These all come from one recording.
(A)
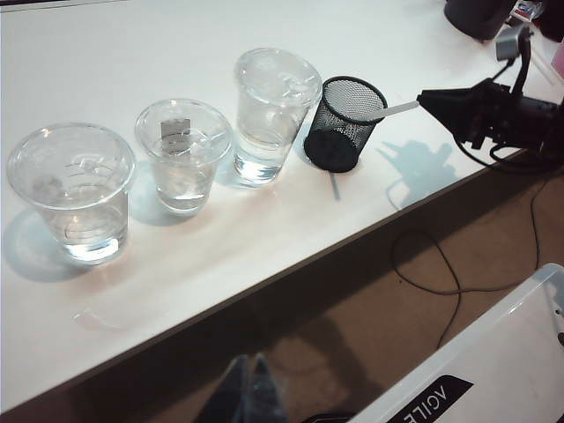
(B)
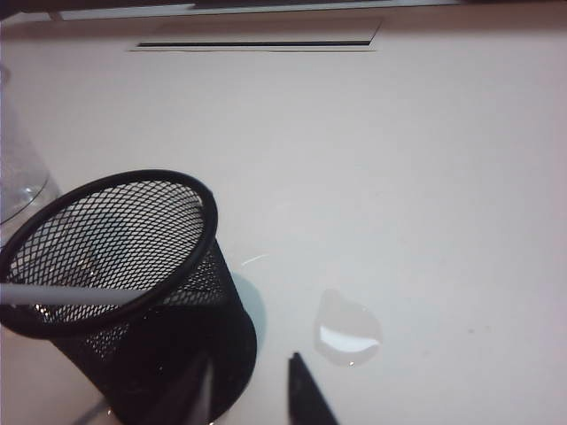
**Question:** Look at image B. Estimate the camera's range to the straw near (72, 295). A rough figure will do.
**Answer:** 157 millimetres

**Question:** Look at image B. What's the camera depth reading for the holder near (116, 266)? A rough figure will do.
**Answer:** 220 millimetres

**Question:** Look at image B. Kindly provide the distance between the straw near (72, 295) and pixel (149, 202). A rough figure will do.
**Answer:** 61 millimetres

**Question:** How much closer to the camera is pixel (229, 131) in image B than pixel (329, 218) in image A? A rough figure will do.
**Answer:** 116 millimetres

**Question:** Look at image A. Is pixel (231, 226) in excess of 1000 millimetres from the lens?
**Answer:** no

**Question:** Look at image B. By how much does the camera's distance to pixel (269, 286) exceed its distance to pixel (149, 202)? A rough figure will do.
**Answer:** 55 millimetres

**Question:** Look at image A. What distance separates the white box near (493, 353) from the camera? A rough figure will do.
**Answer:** 468 millimetres

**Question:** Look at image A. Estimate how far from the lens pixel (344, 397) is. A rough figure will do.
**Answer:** 1153 millimetres

